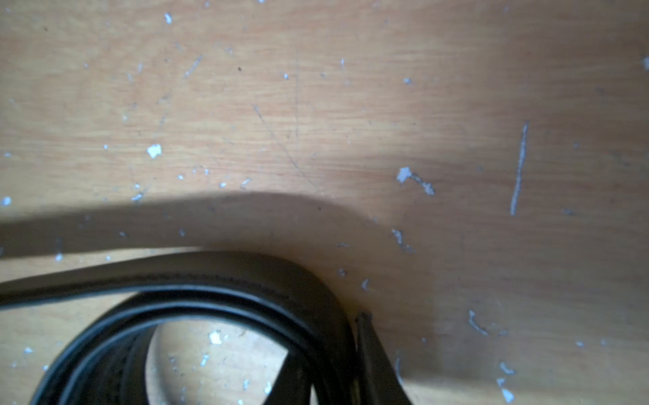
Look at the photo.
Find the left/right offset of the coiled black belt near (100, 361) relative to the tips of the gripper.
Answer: From here, 0.095 m left.
